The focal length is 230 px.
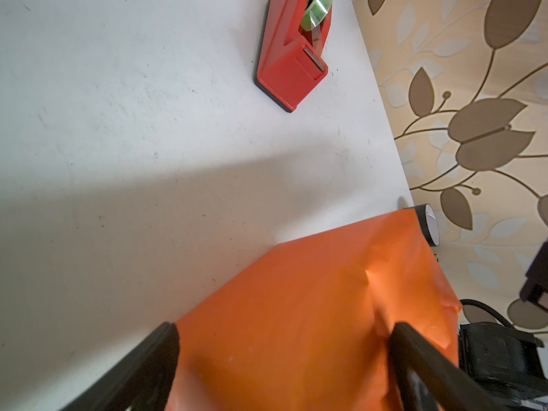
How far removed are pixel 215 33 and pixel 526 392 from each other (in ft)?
1.752

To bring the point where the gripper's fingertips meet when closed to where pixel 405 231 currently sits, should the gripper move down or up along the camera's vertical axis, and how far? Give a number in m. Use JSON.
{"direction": "up", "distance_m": 0.037}

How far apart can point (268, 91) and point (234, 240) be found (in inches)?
6.64

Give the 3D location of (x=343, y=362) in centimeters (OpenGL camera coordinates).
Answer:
(2.4, -5.1, -7.8)

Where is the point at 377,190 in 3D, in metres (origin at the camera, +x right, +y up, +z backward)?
(0.202, 0.027, -0.437)

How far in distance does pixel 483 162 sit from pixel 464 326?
1.231ft

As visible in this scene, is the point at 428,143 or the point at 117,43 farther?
the point at 428,143

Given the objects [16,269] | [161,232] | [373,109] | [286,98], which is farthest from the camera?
[373,109]

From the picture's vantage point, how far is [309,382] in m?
0.073

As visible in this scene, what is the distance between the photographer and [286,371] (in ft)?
0.250

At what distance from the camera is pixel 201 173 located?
0.194 meters

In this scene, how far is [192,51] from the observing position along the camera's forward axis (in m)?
0.215

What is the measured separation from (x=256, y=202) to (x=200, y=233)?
64 mm

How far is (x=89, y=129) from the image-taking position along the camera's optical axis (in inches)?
5.92

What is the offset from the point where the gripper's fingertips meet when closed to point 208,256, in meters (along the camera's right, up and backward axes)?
(-0.056, 0.013, -0.090)

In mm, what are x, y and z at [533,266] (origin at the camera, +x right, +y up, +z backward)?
(189, -42, -156)

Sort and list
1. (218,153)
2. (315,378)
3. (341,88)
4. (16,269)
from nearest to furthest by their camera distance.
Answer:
1. (315,378)
2. (16,269)
3. (218,153)
4. (341,88)

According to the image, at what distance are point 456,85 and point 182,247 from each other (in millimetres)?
683

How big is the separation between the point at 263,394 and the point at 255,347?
0.68 inches

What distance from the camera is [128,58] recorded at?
175 mm

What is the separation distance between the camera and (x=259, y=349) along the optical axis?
0.288 ft

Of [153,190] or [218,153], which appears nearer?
[153,190]

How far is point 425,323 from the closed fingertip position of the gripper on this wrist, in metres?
0.067

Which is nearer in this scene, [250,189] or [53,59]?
[53,59]

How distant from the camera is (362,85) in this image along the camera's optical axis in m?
0.505

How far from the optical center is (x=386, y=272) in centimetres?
9.9

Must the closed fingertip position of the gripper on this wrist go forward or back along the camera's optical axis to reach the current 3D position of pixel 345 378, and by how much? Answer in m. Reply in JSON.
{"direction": "back", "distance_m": 0.019}
